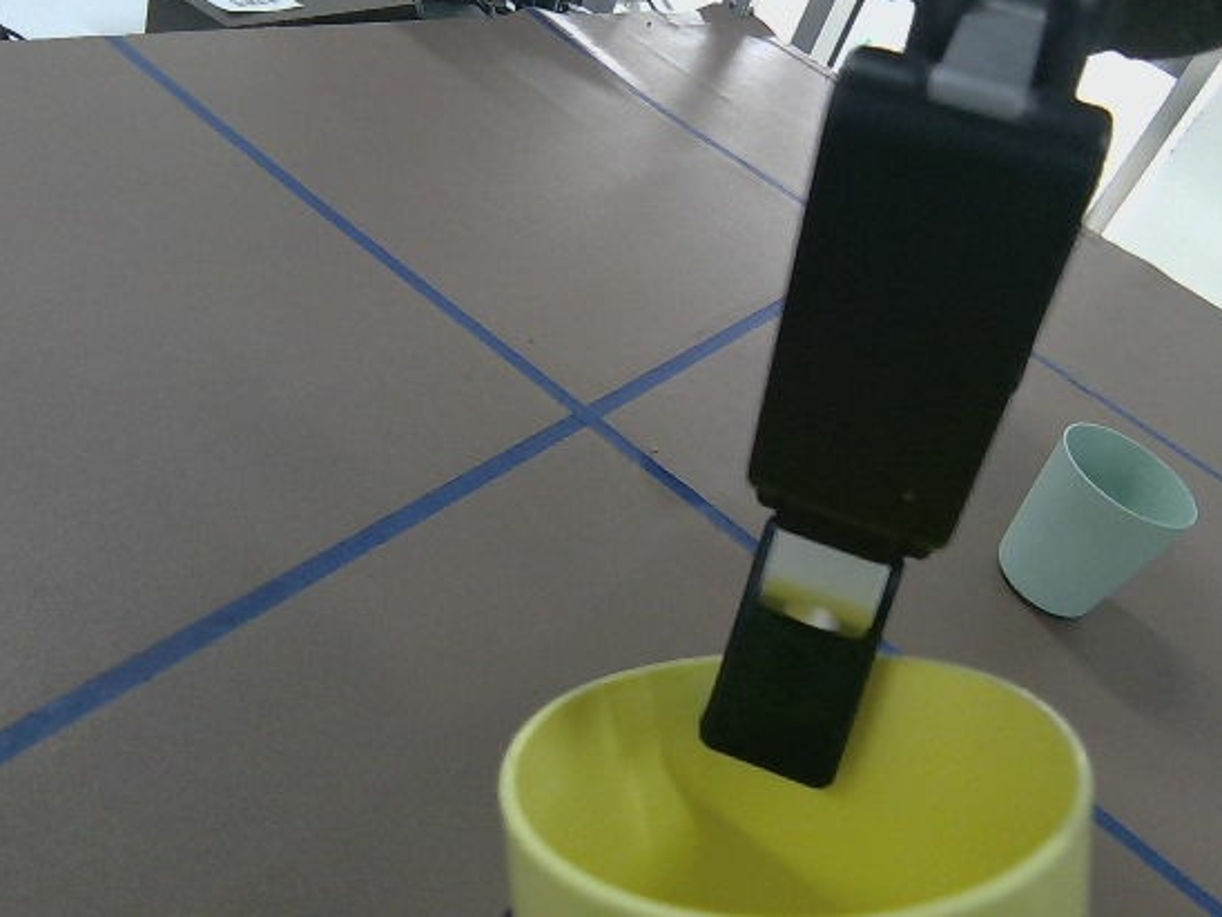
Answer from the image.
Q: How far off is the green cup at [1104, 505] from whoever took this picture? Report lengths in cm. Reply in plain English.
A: The camera is separated from the green cup at [1104, 505] by 50.6 cm.
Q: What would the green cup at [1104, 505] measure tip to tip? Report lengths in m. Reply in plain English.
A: The object referred to as the green cup at [1104, 505] is roughly 0.102 m long.
